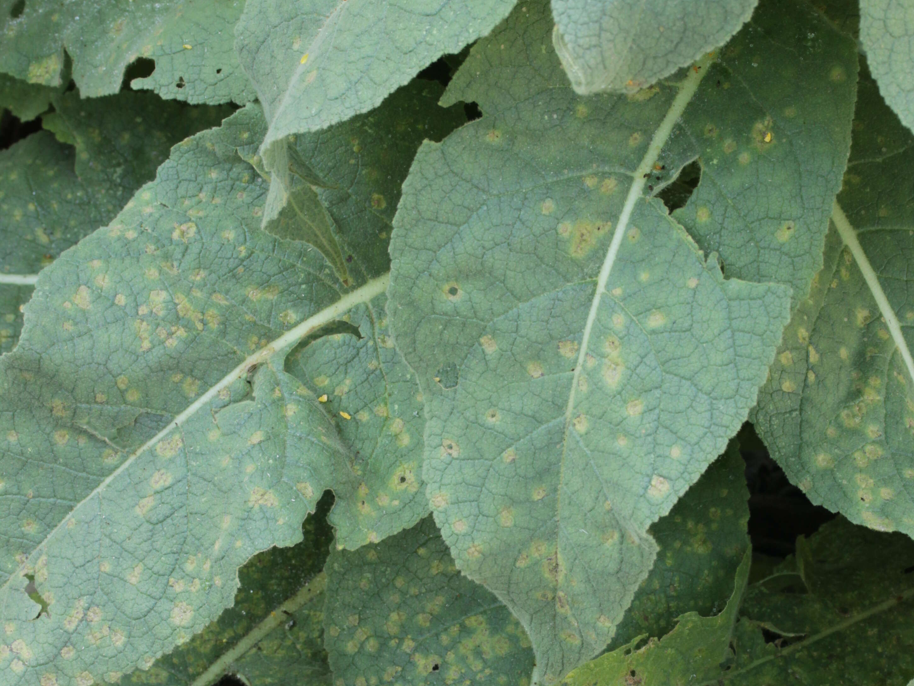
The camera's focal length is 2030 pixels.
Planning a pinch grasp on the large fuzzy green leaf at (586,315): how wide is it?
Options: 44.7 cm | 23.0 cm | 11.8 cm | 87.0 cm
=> 11.8 cm
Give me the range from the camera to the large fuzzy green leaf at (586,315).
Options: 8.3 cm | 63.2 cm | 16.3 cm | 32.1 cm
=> 63.2 cm
